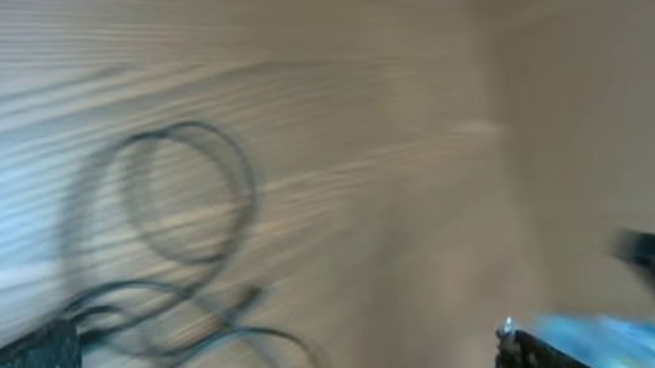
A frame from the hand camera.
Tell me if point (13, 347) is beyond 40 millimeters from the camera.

Yes.

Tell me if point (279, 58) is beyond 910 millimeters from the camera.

No.

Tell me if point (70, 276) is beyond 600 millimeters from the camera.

No.

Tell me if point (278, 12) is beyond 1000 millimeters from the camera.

No.

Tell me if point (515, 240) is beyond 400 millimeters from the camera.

Yes.

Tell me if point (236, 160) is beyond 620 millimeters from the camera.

No.

